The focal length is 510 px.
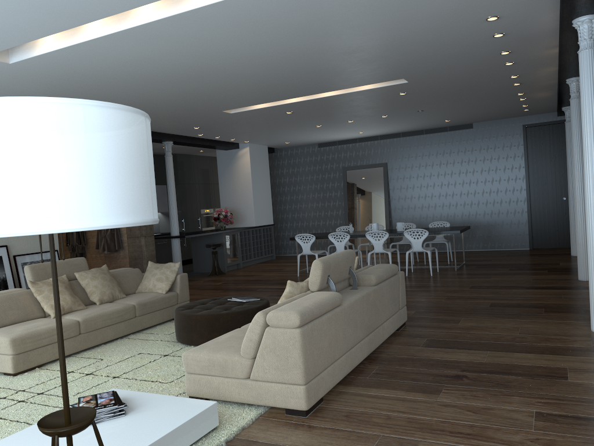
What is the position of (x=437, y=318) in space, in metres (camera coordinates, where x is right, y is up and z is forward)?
(1.58, -1.07, 5.78)

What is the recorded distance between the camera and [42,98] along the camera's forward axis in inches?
54.5

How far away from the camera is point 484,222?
39.6ft

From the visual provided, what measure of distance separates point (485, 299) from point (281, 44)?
4064 mm

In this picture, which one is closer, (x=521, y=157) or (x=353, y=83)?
(x=353, y=83)

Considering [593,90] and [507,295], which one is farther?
[507,295]

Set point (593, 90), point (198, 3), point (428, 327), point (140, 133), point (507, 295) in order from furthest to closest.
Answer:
point (507, 295) > point (428, 327) > point (593, 90) > point (198, 3) > point (140, 133)

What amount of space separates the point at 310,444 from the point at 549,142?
1055 cm

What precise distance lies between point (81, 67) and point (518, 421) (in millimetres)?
5122

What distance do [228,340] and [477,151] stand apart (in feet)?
31.9

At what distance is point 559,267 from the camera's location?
8.77 meters

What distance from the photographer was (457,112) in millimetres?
10284

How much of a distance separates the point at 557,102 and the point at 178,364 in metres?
8.87

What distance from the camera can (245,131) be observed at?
10739 mm

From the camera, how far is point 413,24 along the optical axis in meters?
4.83

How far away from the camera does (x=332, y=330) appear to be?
3.75m

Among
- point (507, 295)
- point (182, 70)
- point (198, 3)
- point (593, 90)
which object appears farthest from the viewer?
point (507, 295)

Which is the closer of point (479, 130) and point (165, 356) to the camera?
point (165, 356)

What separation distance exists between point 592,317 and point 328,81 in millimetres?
4153

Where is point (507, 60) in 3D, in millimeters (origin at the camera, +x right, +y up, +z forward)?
(2647, 2035, 6458)

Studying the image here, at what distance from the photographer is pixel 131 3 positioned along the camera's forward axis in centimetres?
390

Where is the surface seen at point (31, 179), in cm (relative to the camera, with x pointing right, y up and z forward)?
(-71, 12, 138)

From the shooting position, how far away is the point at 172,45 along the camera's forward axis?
16.2 feet
